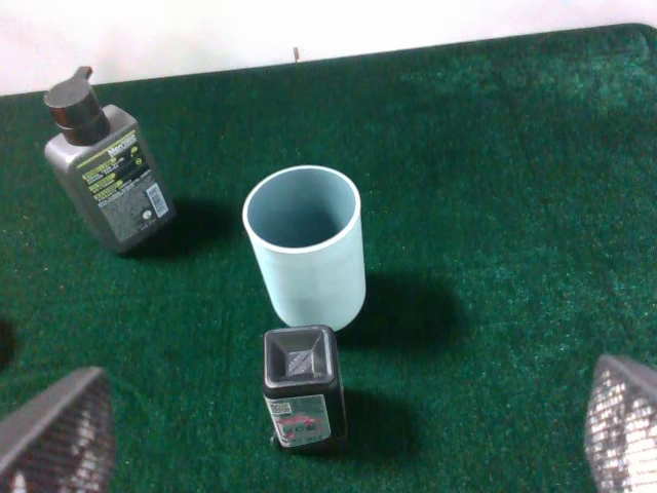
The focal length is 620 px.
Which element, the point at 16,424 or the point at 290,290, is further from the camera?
the point at 290,290

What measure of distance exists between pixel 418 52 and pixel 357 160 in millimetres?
175

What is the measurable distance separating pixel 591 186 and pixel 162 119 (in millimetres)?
397

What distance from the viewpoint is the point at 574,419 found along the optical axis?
14.51 inches

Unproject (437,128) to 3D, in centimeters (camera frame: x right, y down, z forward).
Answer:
(10.0, -10.9, 55.8)

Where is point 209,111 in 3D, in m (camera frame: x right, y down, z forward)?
(-0.115, -0.137, 0.613)

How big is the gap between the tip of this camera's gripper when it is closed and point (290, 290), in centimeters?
26.2

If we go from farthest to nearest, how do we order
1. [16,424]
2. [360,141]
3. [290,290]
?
[360,141] → [290,290] → [16,424]

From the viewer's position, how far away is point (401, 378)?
1.294 feet

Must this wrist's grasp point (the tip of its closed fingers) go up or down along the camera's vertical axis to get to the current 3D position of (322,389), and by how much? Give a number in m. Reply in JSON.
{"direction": "down", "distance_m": 0.042}

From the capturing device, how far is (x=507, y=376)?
389 millimetres

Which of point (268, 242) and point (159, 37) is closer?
point (268, 242)

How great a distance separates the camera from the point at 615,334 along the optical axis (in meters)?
0.400

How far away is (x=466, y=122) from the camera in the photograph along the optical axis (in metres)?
0.561

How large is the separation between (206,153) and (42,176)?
0.153 metres

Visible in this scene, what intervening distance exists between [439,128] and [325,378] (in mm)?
312

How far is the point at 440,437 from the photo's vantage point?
367 mm

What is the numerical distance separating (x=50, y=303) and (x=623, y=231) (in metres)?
0.427

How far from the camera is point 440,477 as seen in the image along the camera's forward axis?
352mm

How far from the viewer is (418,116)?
0.575 metres

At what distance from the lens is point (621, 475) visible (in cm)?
11.1

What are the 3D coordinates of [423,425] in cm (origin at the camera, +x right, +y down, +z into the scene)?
(5.8, 10.5, 37.3)

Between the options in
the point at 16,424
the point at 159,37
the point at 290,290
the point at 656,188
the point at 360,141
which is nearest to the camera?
the point at 16,424

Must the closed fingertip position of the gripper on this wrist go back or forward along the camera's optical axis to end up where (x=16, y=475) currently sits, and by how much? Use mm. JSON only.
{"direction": "back", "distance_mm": 34}

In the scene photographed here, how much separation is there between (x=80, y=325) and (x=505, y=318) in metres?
0.301

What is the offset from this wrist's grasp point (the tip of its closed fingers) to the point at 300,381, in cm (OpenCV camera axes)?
(-1.8, 3.7, 20.2)

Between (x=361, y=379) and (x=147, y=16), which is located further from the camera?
(x=147, y=16)
